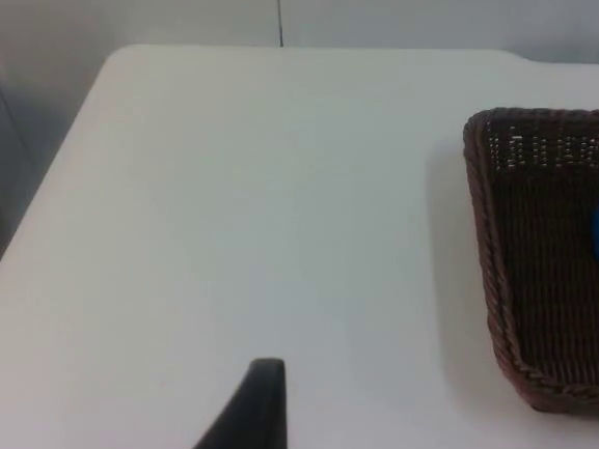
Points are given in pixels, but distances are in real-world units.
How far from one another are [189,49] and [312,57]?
15.5 centimetres

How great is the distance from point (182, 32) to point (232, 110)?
154 millimetres

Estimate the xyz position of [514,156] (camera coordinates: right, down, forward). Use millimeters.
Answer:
(199, -64, 592)

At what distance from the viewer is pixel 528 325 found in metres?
0.494

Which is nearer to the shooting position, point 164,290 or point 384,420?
point 384,420

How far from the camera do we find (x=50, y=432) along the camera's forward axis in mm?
450

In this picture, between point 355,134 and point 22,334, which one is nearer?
point 22,334

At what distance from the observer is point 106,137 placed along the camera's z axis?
677 millimetres

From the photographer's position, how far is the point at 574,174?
59.7 centimetres

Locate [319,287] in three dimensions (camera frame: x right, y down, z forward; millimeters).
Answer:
(17, 53, 531)

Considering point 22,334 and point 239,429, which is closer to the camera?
point 239,429

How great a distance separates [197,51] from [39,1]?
19.2 cm

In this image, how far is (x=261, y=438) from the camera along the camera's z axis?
11.6 cm

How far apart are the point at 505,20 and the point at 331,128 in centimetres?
25.6

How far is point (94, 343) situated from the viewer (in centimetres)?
49.9

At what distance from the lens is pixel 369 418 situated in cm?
45.1

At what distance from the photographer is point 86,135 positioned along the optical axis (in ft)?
2.235

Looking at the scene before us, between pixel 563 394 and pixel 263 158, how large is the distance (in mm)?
367

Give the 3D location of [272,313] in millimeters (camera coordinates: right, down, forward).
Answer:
(-22, 72, 514)

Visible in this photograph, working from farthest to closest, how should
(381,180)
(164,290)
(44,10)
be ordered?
(44,10) → (381,180) → (164,290)

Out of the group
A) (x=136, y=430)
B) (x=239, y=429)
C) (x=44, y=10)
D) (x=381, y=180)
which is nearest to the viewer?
(x=239, y=429)

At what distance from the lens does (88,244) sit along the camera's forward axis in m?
0.571

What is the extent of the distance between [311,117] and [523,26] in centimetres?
28.2
